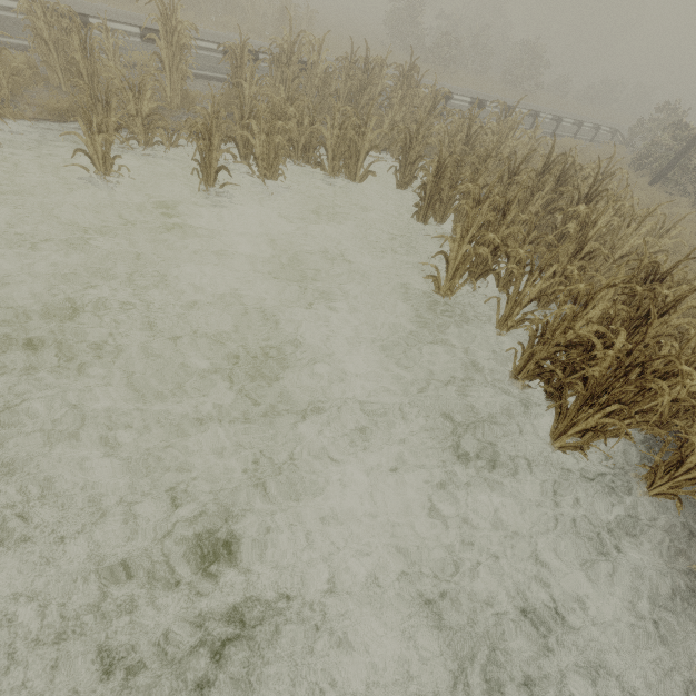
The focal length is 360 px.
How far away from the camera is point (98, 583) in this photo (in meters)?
2.75

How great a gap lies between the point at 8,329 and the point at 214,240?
10.4 feet

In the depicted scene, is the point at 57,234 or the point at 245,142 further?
the point at 245,142

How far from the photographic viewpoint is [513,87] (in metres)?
30.7

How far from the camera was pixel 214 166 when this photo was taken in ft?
20.2

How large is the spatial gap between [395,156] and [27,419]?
399 inches

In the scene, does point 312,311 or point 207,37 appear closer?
point 312,311

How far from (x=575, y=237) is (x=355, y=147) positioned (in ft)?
15.9

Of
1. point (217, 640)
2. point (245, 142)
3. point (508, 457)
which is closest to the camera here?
point (217, 640)

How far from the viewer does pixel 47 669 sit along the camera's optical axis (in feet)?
7.82

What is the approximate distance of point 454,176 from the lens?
280 inches

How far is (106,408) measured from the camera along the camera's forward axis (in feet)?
12.2

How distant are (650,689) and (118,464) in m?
4.92

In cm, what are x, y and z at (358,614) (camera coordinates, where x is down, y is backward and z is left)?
(218, -290, -9)

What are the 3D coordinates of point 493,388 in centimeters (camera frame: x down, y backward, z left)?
(56, -489, -199)

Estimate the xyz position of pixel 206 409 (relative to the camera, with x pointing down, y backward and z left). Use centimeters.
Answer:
(69, -398, 159)

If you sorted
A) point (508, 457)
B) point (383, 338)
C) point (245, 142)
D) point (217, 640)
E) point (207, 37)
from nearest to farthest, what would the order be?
point (217, 640) → point (508, 457) → point (383, 338) → point (245, 142) → point (207, 37)

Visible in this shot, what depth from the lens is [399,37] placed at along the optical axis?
2761 cm

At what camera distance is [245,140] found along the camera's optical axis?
728 cm

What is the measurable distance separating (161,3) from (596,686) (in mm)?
11192

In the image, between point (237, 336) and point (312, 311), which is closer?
point (237, 336)

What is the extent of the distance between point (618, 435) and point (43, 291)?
7.20m
